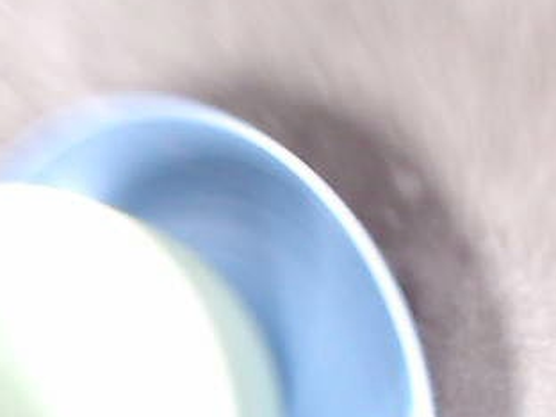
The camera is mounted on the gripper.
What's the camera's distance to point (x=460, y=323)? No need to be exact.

Close to 21cm.

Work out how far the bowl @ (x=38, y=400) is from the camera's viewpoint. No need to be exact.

Roughly 27cm.

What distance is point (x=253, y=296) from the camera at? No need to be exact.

The camera is 24cm from point (x=253, y=296).

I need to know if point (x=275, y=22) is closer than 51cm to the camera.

Yep

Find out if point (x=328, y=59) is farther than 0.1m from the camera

Yep

